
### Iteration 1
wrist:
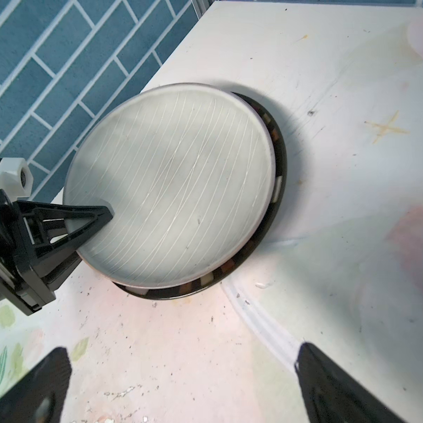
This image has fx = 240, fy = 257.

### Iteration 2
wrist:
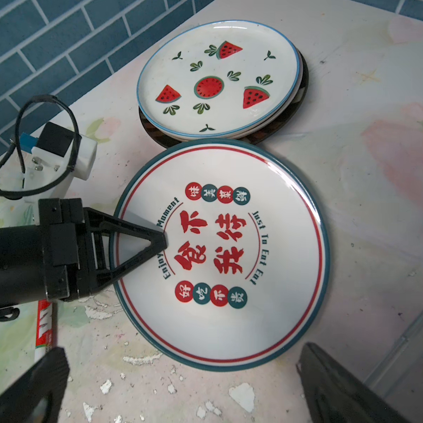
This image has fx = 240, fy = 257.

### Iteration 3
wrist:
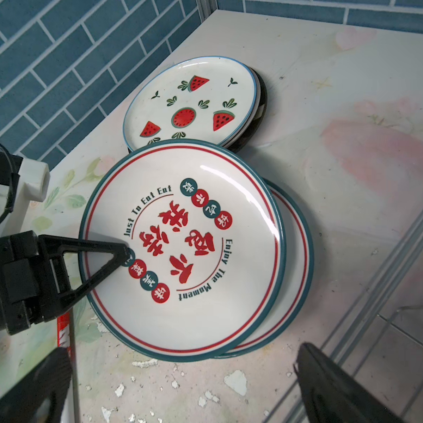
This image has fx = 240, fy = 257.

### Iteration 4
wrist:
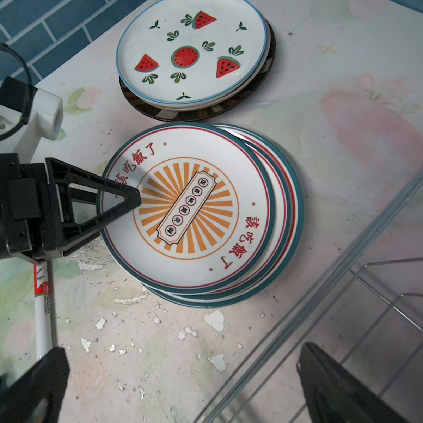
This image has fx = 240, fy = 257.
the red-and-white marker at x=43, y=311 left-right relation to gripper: left
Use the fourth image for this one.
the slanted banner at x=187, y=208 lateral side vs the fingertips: right
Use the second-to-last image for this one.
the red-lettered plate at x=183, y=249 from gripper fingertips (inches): 6
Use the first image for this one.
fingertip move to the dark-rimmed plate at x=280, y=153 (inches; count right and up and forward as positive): [+3, +2, +6]
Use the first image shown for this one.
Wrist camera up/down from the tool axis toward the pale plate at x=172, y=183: up
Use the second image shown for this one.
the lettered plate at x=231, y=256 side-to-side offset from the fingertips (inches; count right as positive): +2
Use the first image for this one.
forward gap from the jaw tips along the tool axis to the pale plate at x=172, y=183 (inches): 7
